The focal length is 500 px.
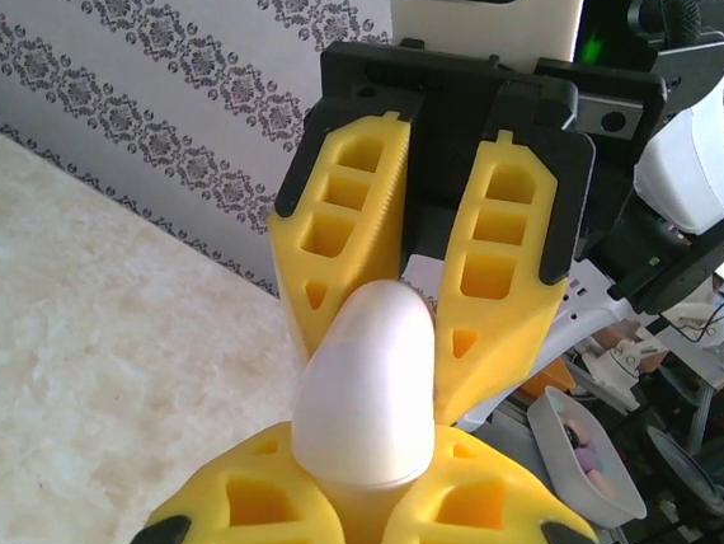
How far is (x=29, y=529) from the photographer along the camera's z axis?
1.097 ft

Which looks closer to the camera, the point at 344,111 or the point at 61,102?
the point at 344,111

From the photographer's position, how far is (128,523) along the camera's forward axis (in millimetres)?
376

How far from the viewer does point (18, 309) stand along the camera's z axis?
0.455 meters

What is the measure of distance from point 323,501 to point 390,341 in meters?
0.028

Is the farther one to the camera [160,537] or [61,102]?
[61,102]

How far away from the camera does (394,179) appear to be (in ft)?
0.398

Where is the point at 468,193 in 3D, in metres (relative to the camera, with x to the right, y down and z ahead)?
(0.024, -0.018, 0.115)

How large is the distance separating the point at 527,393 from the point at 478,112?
955 mm

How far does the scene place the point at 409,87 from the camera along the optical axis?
0.460ft

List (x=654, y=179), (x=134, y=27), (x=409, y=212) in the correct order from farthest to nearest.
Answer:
(x=134, y=27)
(x=654, y=179)
(x=409, y=212)

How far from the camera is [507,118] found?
0.402ft

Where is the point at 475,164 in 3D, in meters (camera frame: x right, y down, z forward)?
(0.027, -0.025, 0.118)

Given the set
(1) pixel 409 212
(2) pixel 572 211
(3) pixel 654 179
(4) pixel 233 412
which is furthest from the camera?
(4) pixel 233 412

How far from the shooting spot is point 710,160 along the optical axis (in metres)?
0.326

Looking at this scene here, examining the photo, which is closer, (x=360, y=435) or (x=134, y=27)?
(x=360, y=435)

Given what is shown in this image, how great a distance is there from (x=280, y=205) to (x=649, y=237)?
400 mm

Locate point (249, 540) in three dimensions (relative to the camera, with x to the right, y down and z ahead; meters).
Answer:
(-0.014, 0.032, 0.059)

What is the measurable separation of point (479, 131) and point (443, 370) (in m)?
0.075

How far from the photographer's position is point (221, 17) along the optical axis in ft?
2.053

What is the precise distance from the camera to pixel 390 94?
0.444ft

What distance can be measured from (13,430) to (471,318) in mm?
413

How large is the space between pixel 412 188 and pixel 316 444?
10.1 cm
